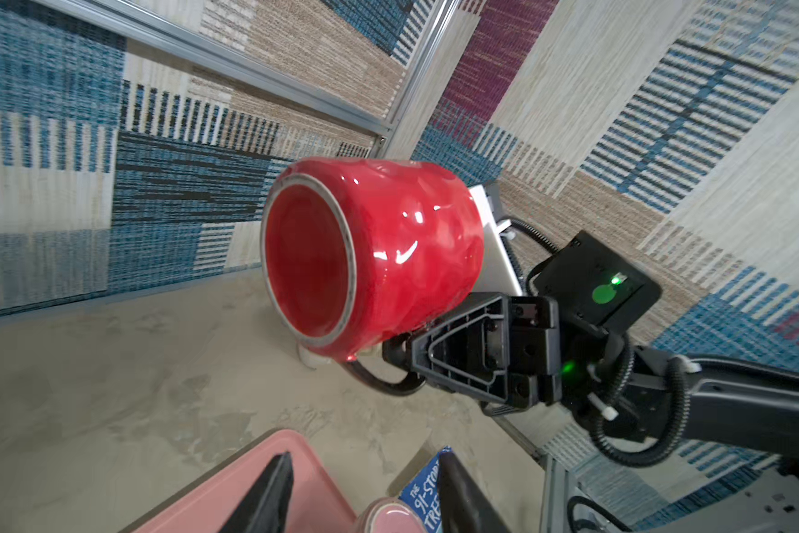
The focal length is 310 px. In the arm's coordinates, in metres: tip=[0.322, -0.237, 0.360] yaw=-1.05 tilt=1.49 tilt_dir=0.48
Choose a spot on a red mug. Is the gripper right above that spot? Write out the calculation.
Red mug: pixel (371, 228)
Going straight down, the gripper lands: below the image
Offset right in the image: about -0.016 m
Offset up in the image: about 0.045 m
Image right, in the arm's axes = (cos(yaw), sin(yaw)) = (cos(-1.05), sin(-1.05)) = (0.498, -0.867)
Image up, in the arm's axes = (-sin(yaw), cos(yaw)) = (0.867, 0.498)
Move = offset right * image right + offset up * image up = -0.016 * (0.498, -0.867) + 0.045 * (0.867, 0.498) = (0.031, 0.036) m
Goal = tip + move = (0.322, -0.237) + (0.031, 0.036) = (0.353, -0.201) m
Distance to move = sqrt(0.031^2 + 0.036^2) = 0.048 m
Lined up (within 0.02 m)? 0.048 >= 0.02, so no
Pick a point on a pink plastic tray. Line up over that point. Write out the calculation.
Pink plastic tray: pixel (186, 525)
Going straight down, the gripper lands: below the image
Offset right in the image: about -0.046 m
Offset up in the image: about 0.089 m
Image right, in the arm's axes = (cos(yaw), sin(yaw)) = (cos(-1.05), sin(-1.05)) = (0.498, -0.867)
Image up, in the arm's axes = (-sin(yaw), cos(yaw)) = (0.867, 0.498)
Move = offset right * image right + offset up * image up = -0.046 * (0.498, -0.867) + 0.089 * (0.867, 0.498) = (0.054, 0.084) m
Goal = tip + move = (0.322, -0.237) + (0.054, 0.084) = (0.376, -0.153) m
Distance to move = sqrt(0.054^2 + 0.084^2) = 0.100 m
Lined up before the move (within 0.02 m)? 0.100 >= 0.02, so no
